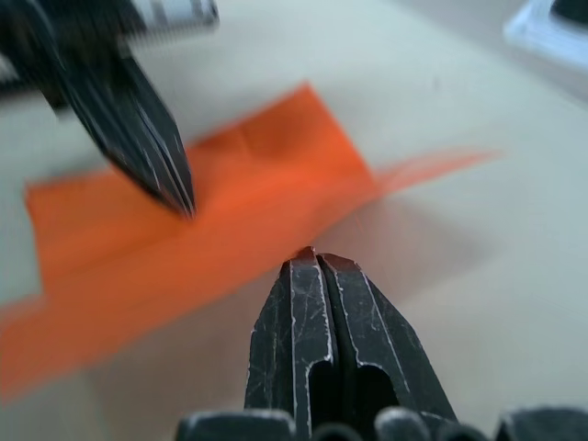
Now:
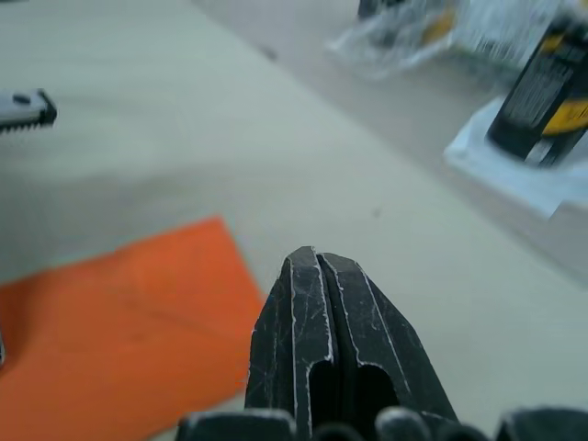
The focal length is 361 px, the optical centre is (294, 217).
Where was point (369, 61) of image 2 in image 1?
out of view
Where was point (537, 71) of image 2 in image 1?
out of view
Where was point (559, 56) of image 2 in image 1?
out of view
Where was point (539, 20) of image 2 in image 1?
out of view
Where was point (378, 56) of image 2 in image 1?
out of view
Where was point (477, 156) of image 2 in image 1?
[538, 30]
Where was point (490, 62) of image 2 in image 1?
out of view
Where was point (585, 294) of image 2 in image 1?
out of view
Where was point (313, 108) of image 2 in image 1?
out of view
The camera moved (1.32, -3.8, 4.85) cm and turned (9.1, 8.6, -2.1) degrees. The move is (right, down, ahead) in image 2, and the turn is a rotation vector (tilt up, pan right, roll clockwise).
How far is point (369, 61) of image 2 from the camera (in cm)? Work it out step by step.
Same point in image 1: out of view, so can't triangulate
Depth ~ 28.4 cm
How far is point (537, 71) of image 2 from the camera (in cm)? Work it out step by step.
Same point in image 1: out of view, so can't triangulate
Depth ~ 19.1 cm
